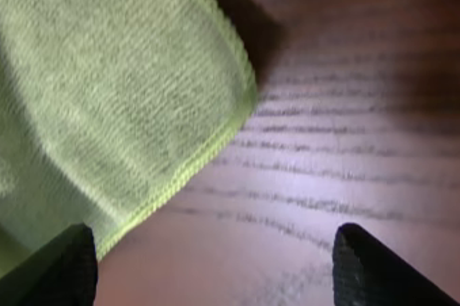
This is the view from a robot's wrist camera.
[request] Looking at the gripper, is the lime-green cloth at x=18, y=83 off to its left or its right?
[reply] Left.
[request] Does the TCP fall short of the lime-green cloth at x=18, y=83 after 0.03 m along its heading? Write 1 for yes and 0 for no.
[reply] 1
